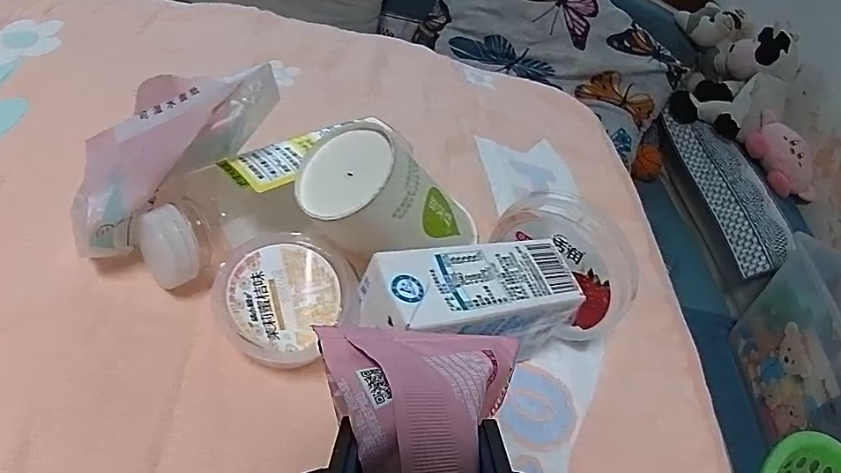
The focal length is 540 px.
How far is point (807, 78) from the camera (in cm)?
102.6
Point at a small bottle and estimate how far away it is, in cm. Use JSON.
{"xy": [167, 236], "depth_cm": 23.4}
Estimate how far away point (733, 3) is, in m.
1.253
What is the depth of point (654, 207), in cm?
114.7
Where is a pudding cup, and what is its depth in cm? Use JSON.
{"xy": [282, 298], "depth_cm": 25.5}
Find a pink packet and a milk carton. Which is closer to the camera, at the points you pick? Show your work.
Pink packet: pixel (167, 138), depth ≈ 21.8 cm
Milk carton: pixel (473, 285), depth ≈ 24.7 cm
Comparison: 21.8 < 24.7
Closer to the camera: pink packet
